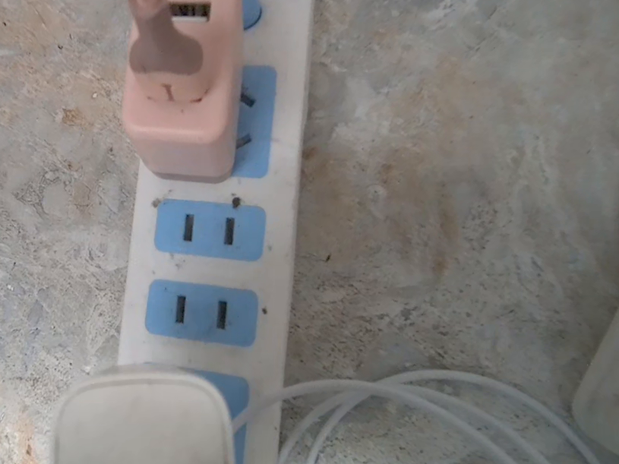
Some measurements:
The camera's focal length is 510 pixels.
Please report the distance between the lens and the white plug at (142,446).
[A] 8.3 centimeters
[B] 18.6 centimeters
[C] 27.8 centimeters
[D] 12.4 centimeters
A
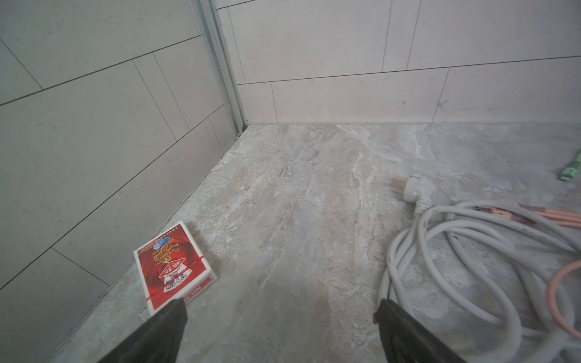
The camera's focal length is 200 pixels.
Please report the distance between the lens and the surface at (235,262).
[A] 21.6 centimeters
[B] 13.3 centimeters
A
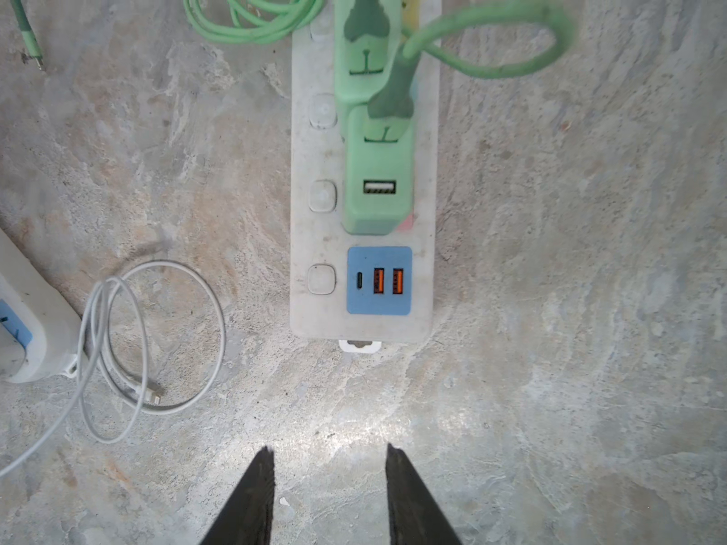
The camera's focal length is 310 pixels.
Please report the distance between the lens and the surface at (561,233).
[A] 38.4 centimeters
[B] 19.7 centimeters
B
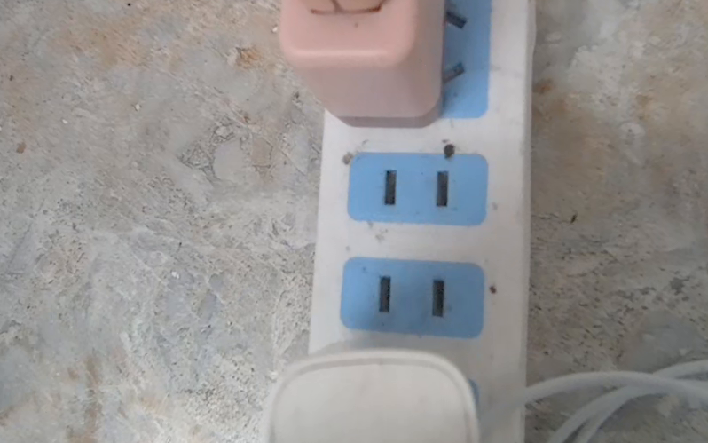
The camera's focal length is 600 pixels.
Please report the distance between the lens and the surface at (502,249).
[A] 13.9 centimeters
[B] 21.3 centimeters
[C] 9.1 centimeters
A
